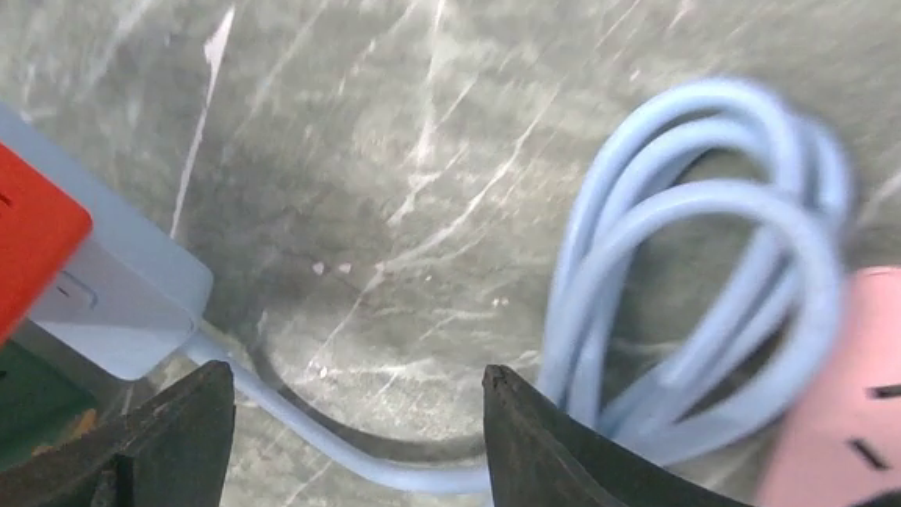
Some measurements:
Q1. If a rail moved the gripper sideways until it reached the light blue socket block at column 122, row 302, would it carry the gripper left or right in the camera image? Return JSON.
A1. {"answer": "left"}

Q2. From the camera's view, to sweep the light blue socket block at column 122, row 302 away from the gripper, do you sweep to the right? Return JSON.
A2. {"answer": "no"}

